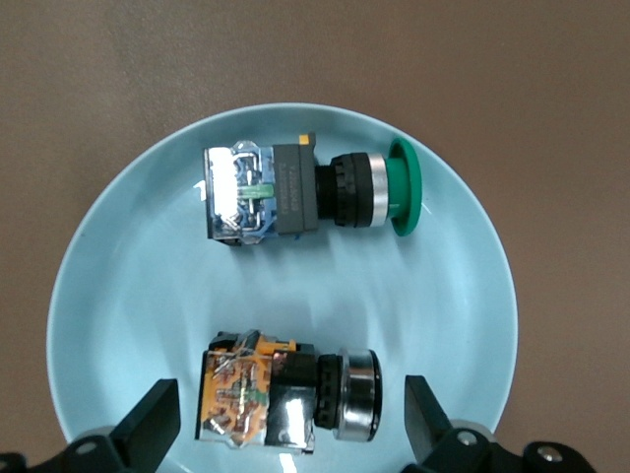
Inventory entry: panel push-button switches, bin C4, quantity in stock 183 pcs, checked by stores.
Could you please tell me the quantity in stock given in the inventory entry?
183 pcs

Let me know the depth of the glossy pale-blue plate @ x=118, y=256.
Measured from the camera, the glossy pale-blue plate @ x=118, y=256 is 15.4 cm away.

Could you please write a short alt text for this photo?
Two push-button style switches lie on a pale-blue plate on a brown surface, with black gripper fingers below.

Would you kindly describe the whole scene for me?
A round, pale-blue plate sits on a plain brown surface and holds two switch-like components lying on their sides. The upper one has a green round head and a grey and clear body, while the lower one has a silver and black head and a clear body with orange parts. Two black gripper fingers reach in from the bottom of the view.

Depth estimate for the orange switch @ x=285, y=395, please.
Relative to the camera, the orange switch @ x=285, y=395 sits at a depth of 14.0 cm.

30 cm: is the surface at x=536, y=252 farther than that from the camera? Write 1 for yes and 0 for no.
0

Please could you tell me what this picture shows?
It shows a light-blue plate holding two electrical push-button switches, one with a green head and one with a silver and black head, in front of a black gripper.

